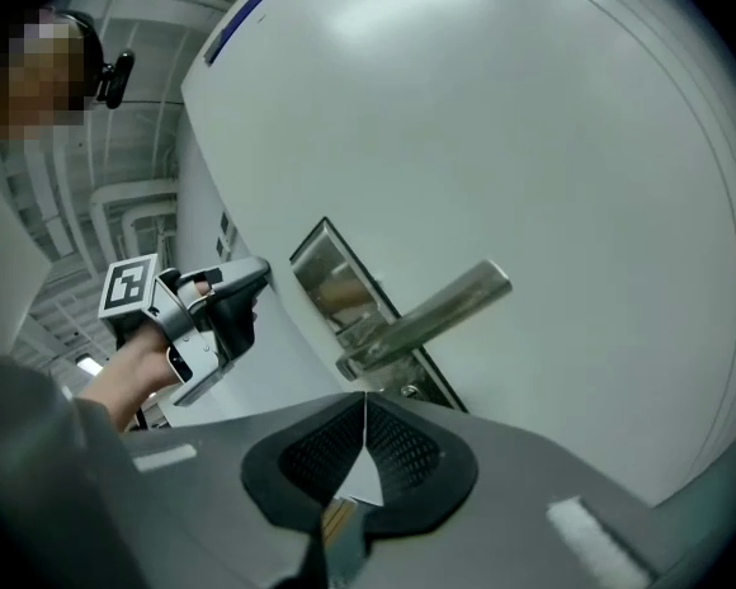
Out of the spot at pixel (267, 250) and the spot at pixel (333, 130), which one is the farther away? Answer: the spot at pixel (267, 250)
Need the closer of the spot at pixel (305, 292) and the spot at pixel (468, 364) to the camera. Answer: the spot at pixel (468, 364)
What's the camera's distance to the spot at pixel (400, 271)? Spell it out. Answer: seven inches
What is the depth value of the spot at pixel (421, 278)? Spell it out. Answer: six inches
